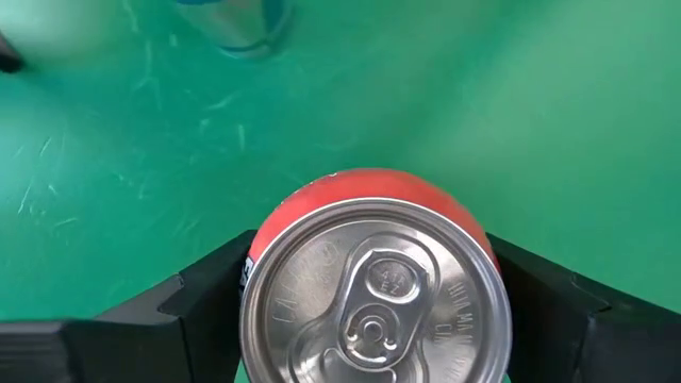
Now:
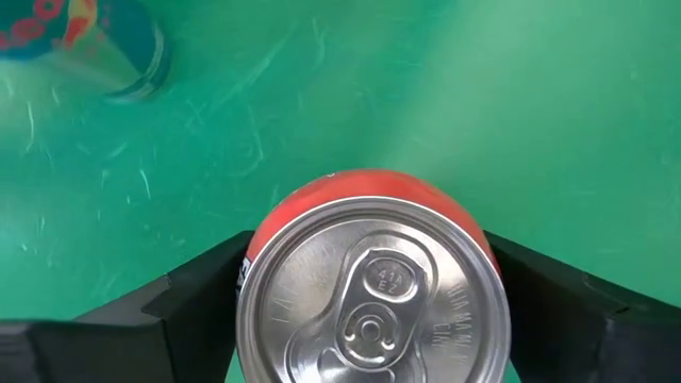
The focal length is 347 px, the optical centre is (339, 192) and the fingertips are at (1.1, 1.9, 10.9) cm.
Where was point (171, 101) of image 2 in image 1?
[280, 66]
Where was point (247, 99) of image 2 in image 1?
[350, 80]
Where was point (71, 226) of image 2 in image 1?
[166, 165]
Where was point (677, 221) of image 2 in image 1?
out of view
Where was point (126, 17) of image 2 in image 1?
out of view
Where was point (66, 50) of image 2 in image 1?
[224, 2]
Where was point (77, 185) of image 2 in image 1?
[178, 128]
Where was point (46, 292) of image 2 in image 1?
[130, 225]
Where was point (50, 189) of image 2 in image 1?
[153, 127]
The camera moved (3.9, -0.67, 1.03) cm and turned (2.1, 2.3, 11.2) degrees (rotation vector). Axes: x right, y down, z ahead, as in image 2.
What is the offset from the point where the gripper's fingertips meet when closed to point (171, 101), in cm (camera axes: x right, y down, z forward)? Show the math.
In image 1: (280, 66)
Lens distortion: small
With the camera's turn undone = (280, 66) rotated by (-2.1, -2.3, -11.2) degrees = (244, 94)
Shift in x = 244 − 171 = 73 px
Pixels from centre = 244 − 339 = -95 px
Depth = (focal length × move right − pixels from centre × move ahead) / shift = (347 × 3.9 − (-95) × 1.03) / 73 = (1353.3 − (-97.85)) / 73 = 1451.15 / 73 = 19.9 cm
Right of the camera = (x − centre x) × depth / focal length = (171 − 339) × 19.9 / 347 = -9.6 cm
Down from the camera = (y − centre y) × depth / focal length = (101 − 192) × 19.9 / 347 = -5.2 cm
From the fingertips = (right, down, depth) − fingertips = (-9.6, -5.2, 19.9) − (1.1, 1.9, 10.9) = (-10.7, -7.1, 9.0) cm
Is that point where the fingertips would close? no
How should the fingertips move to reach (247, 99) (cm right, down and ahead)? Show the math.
In image 1: (350, 80)
Lens distortion: small
With the camera's turn undone = (350, 80) rotated by (-2.1, -2.3, -11.2) degrees = (316, 95)
Shift in x = 316 − 247 = 69 px
Pixels from centre = 316 − 339 = -23 px
Depth = (focal length × move right − pixels from centre × move ahead) / shift = (347 × 3.9 − (-23) × 1.03) / 69 = (1353.3 − (-23.69)) / 69 = 1376.99 / 69 = 20.0 cm
Right of the camera = (x − centre x) × depth / focal length = (247 − 339) × 20.0 / 347 = -5.3 cm
Down from the camera = (y − centre y) × depth / focal length = (99 − 192) × 20.0 / 347 = -5.4 cm
From the fingertips = (right, down, depth) − fingertips = (-5.3, -5.4, 20.0) − (1.1, 1.9, 10.9) = (-6.4, -7.3, 9.1) cm
Is that point where the fingertips would close? no
